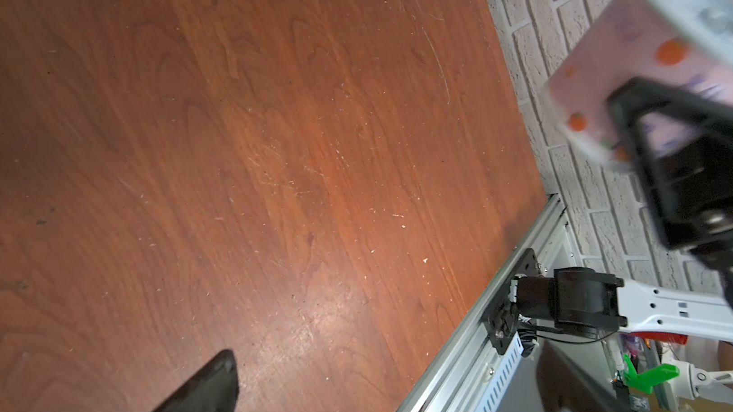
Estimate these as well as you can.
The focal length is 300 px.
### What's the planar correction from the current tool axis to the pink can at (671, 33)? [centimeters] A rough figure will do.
right by 11 cm and up by 9 cm

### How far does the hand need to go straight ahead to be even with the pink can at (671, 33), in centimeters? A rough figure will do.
7 cm

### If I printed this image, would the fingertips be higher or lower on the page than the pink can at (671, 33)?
lower

